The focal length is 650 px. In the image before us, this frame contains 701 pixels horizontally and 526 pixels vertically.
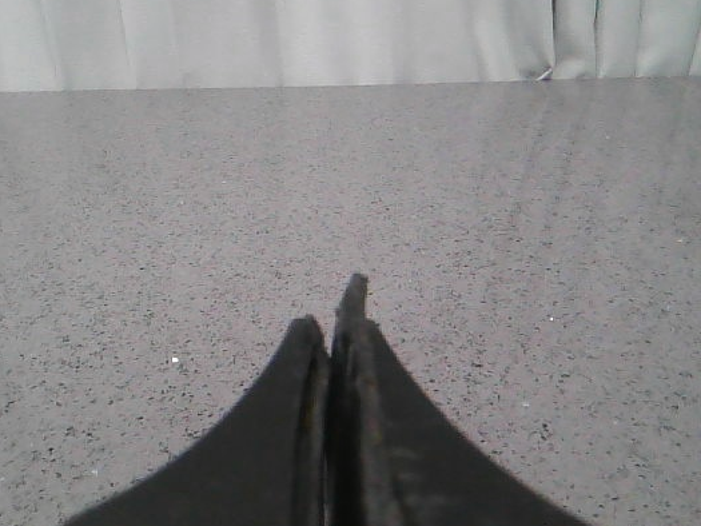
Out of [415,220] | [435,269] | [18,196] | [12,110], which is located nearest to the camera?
[435,269]

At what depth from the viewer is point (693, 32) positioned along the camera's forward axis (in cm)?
81.1

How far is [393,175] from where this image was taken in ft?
1.937

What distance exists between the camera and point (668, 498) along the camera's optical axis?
0.990ft

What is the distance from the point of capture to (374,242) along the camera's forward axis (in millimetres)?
491

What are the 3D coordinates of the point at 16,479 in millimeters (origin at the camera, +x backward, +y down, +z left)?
(-312, 100, 155)

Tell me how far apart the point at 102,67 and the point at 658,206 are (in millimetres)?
643

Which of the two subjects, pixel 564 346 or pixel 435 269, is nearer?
pixel 564 346

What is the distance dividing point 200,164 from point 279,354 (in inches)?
21.02

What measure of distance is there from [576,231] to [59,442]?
37.6 centimetres

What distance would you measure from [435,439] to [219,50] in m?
0.779

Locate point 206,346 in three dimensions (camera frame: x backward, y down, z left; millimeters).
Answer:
(-390, 49, 85)

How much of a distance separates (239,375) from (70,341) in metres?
0.110

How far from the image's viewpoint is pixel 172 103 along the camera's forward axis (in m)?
0.762

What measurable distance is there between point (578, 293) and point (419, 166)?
221 mm

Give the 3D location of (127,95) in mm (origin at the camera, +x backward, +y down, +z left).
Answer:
(-794, -206, 275)

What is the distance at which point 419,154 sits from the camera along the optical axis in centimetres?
63.1

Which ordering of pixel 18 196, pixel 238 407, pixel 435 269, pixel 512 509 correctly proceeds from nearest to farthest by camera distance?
pixel 512 509 → pixel 238 407 → pixel 435 269 → pixel 18 196

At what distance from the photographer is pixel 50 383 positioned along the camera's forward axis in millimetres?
365

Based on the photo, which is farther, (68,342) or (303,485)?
(68,342)

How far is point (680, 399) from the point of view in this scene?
35.3 centimetres

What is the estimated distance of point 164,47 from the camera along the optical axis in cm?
78.1
